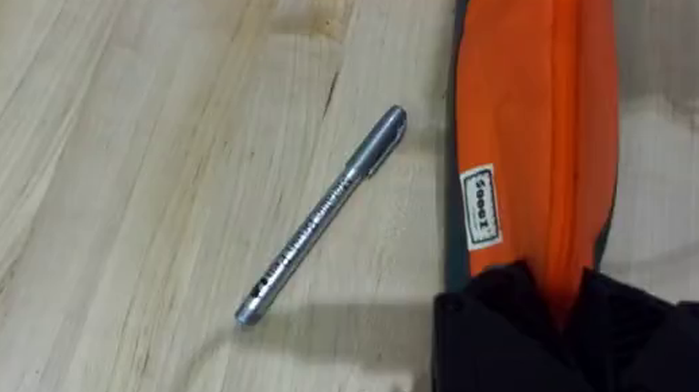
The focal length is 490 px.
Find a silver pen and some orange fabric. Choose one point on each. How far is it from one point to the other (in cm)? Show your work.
Silver pen: pixel (381, 140), depth ≈ 27.0 cm
Orange fabric: pixel (537, 62), depth ≈ 18.8 cm
Difference across the image ≈ 6.8 cm
Depth difference = 27.0 - 18.8 = 8.2 cm
Distance = √(difference across the image² + depth difference²) = √(6.8² + 8.2²) = 10.7 cm
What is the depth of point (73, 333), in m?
0.25
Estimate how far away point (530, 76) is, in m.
0.19
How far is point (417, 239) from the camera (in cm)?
26.5
